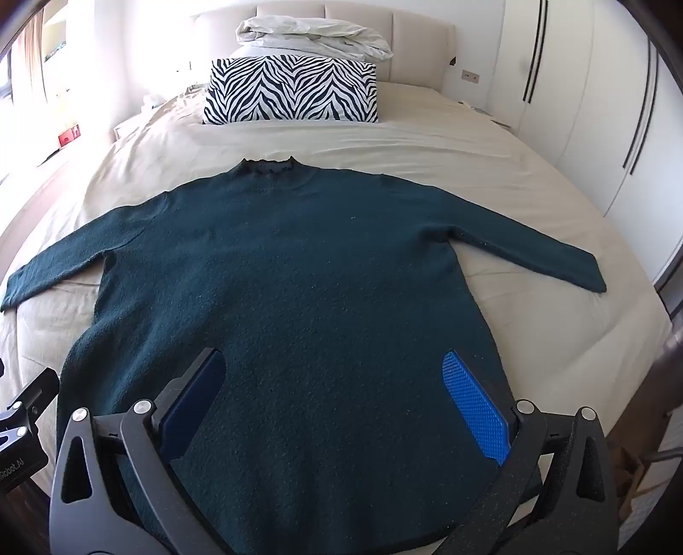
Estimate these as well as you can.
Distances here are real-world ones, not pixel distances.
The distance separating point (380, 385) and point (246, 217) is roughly 30.5cm.
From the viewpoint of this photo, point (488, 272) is 34.0cm away.
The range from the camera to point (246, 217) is 38.6cm.
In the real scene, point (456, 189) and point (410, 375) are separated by 40.5cm, point to point.
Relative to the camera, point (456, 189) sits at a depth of 48.4cm.
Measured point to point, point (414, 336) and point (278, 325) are 14.6cm apart.
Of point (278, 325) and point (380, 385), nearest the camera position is point (380, 385).
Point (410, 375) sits 24.3cm from the camera.
